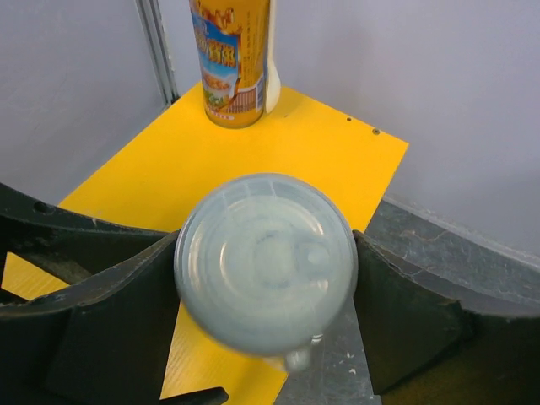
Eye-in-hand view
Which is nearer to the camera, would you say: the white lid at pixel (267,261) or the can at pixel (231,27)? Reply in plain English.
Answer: In the comparison between the white lid at pixel (267,261) and the can at pixel (231,27), the closer to the camera is the white lid.
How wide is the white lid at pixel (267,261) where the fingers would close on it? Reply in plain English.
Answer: The breadth of the white lid at pixel (267,261) is about 6.5 centimetres.
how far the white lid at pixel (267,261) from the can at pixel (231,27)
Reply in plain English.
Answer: The can at pixel (231,27) lies at a distance from the white lid at pixel (267,261) of about 20.3 centimetres.
